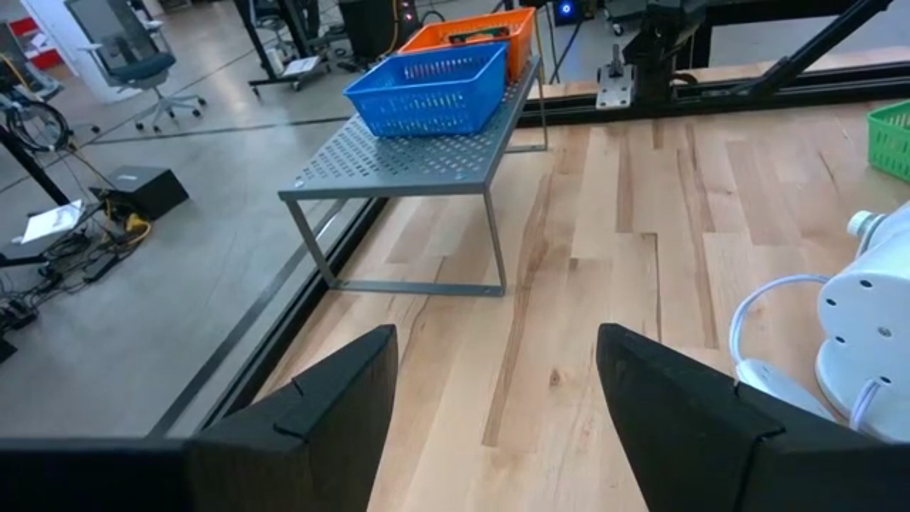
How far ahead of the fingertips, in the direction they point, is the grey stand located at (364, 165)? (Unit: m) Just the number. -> 0.368
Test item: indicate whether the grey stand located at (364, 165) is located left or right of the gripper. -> left
